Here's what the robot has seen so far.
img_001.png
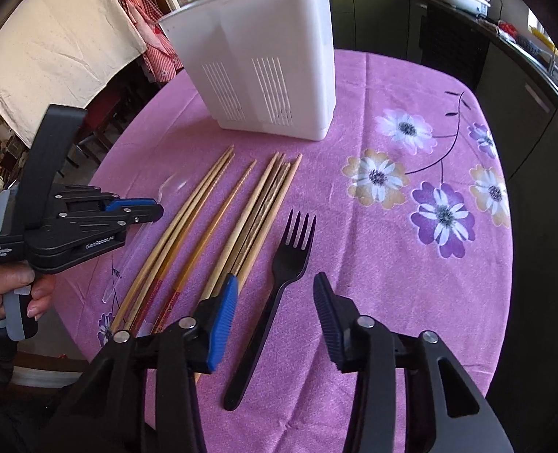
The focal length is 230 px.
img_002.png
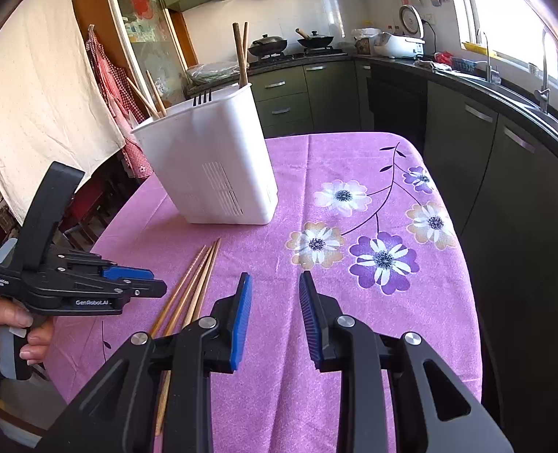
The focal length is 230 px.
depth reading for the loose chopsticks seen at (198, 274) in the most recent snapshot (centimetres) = 24.1
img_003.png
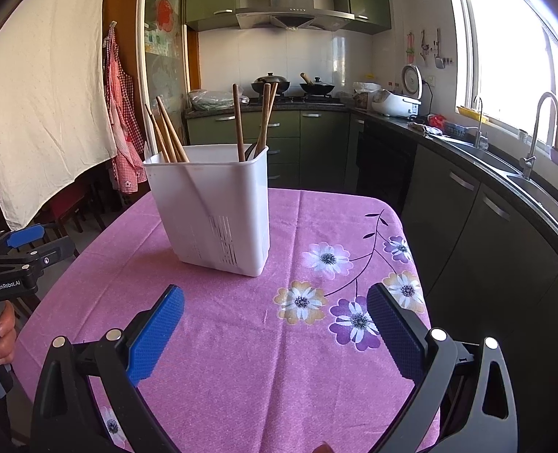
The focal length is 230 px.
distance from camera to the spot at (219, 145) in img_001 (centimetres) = 24.1
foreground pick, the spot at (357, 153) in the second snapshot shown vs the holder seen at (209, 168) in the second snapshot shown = holder seen at (209, 168) in the second snapshot shown
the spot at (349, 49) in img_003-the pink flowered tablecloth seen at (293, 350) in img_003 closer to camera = pink flowered tablecloth seen at (293, 350) in img_003
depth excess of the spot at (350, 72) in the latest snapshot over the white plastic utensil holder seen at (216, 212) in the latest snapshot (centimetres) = 155.0
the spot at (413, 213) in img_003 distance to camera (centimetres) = 92.9
